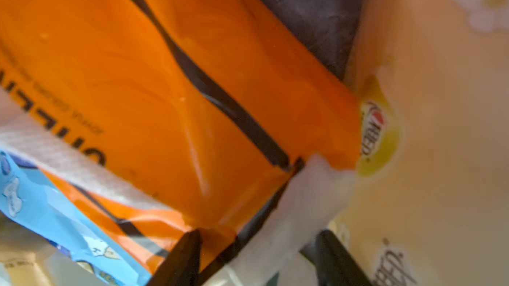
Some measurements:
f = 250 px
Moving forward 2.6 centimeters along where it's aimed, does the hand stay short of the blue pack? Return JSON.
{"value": true}
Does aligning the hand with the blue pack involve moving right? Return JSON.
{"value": false}
